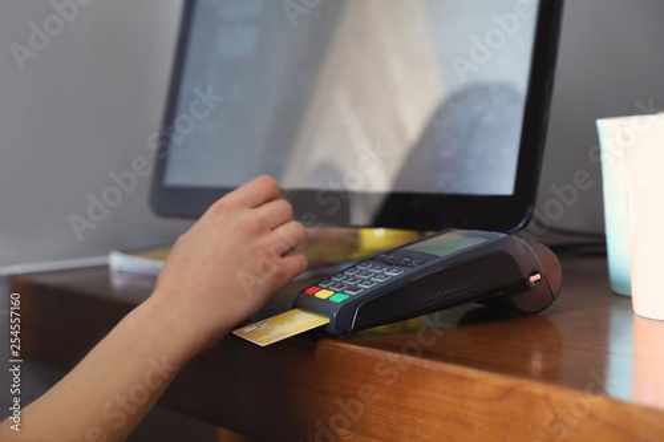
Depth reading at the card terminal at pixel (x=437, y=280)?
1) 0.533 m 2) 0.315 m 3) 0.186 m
1
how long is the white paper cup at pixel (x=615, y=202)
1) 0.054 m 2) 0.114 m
2
